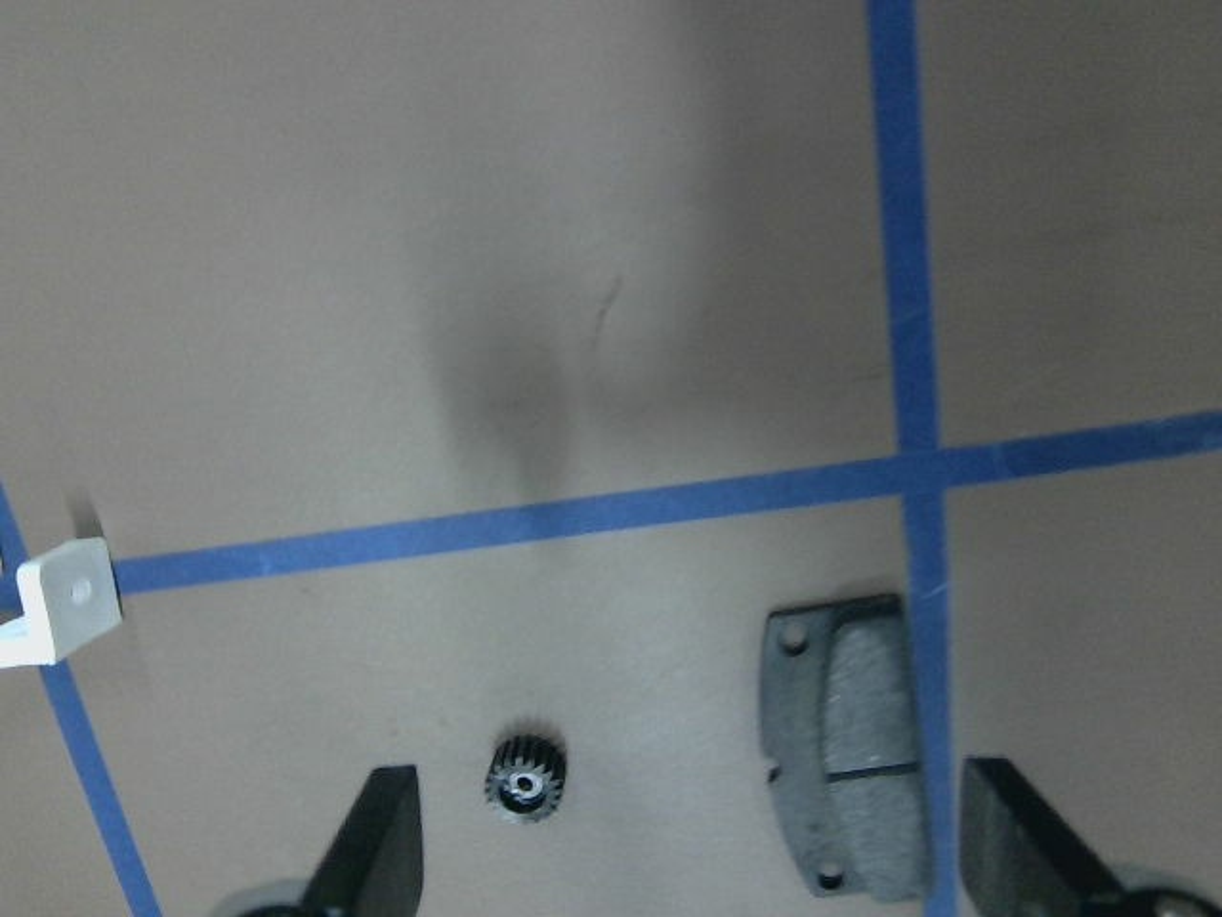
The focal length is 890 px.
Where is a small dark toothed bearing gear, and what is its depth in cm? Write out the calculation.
Location: (524, 784)
Edges: (525, 736), (525, 822)
Apparent size = 822 - 736 = 86 px
Physical size ≈ 2.3 cm
Distance from the camera = focal length · physical size / apparent size = 890 · 2.3 / 86 = 23.8 cm
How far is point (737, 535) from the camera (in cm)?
22.4
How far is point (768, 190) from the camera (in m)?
0.199
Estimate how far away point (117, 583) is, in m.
0.241
